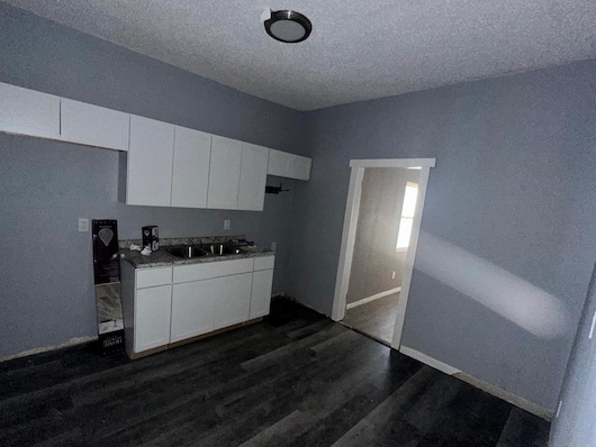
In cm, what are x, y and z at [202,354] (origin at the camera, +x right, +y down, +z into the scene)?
(-93, 128, 261)

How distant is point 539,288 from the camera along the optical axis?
231 cm

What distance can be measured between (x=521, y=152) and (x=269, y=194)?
2.69 m

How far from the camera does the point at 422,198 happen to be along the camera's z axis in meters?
2.92

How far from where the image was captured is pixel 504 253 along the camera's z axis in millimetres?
2472

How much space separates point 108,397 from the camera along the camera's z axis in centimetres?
194

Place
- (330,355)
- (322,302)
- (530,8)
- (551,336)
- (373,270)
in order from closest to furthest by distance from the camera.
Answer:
(530,8), (551,336), (330,355), (322,302), (373,270)

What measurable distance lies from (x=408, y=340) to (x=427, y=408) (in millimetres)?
806

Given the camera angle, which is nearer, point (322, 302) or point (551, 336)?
point (551, 336)

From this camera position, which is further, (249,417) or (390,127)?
(390,127)

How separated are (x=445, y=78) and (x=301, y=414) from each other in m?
3.10

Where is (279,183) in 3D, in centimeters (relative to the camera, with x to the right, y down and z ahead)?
(-28, -56, 401)

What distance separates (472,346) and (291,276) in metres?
2.36

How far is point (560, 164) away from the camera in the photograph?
7.38 feet

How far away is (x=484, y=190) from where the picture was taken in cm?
258

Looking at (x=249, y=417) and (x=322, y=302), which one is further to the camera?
(x=322, y=302)

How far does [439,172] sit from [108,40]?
3244 millimetres

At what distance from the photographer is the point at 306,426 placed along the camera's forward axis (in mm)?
1910

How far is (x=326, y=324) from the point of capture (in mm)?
3560

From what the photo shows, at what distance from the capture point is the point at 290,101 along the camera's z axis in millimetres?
3678

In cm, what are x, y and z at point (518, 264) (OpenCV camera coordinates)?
(184, 35, 240)

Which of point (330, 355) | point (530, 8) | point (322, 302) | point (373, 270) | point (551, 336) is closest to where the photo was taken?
point (530, 8)

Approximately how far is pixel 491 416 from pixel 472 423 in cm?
24
